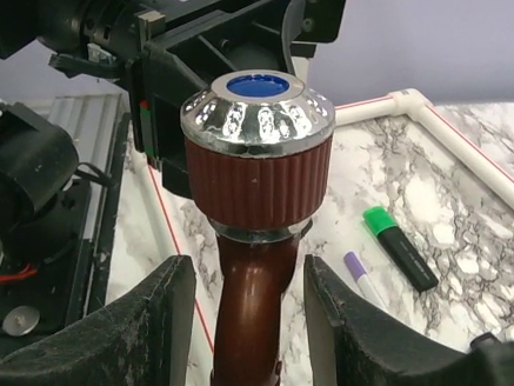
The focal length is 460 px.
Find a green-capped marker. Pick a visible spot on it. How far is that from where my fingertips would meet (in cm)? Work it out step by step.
Where the fingertips would meet: pixel (246, 268), depth: about 14.9 cm
Green-capped marker: pixel (380, 223), depth: about 48.6 cm
Forward = object depth - fingertip depth = 48.6 - 14.9 = 33.7 cm
Right of the fingertips: about 12.8 cm
Down from the fingertips: about -0.4 cm
Total distance = sqrt(forward^2 + right^2 + down^2) = sqrt(33.7^2 + 12.8^2 + (-0.4)^2) = 36.1 cm
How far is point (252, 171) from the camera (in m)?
0.103
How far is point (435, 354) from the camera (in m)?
0.071
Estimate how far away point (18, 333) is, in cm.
39.4
